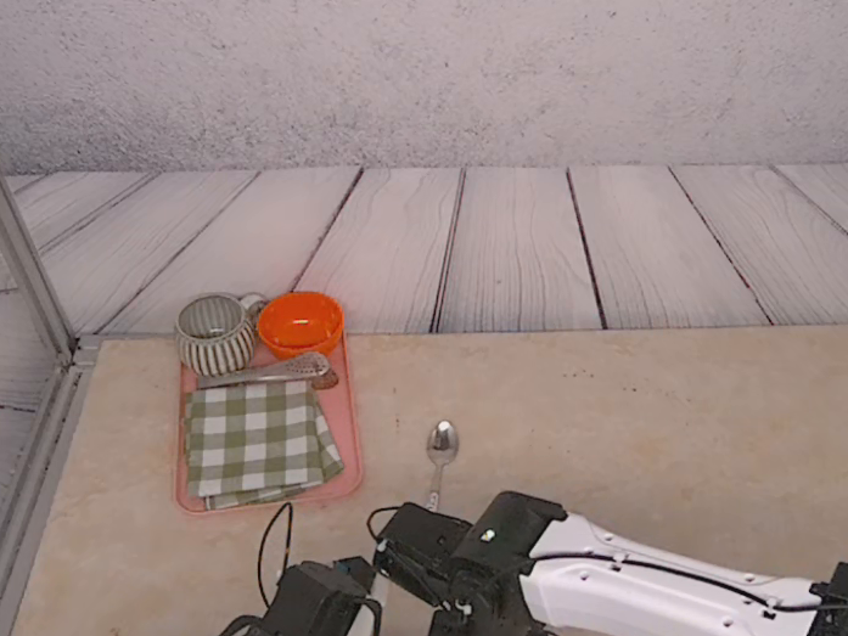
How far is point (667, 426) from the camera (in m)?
1.15
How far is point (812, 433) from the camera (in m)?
1.13
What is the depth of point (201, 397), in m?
1.16
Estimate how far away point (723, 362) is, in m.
1.22
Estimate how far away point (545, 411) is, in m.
1.17
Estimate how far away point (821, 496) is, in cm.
107.5
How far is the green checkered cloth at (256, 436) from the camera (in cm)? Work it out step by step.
Edge pixels: (184, 449), (329, 424)
Physical size ~ 17.5 cm
Size in pixels = sqrt((329 - 184)**2 + (449 - 424)**2) = 147 px
Focal length ~ 920 px
Distance from the camera = focal length * physical size / size in pixels = 920 * 17.5 / 147 = 109.5 cm
